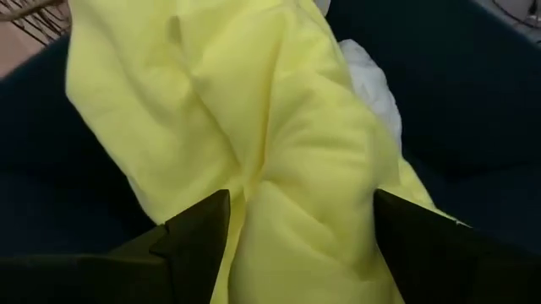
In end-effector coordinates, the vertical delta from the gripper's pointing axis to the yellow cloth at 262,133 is 1 in up.
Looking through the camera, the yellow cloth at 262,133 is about 4 in away.
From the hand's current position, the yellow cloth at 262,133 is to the left.
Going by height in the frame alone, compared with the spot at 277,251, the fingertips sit higher.
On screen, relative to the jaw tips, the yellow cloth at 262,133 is higher.
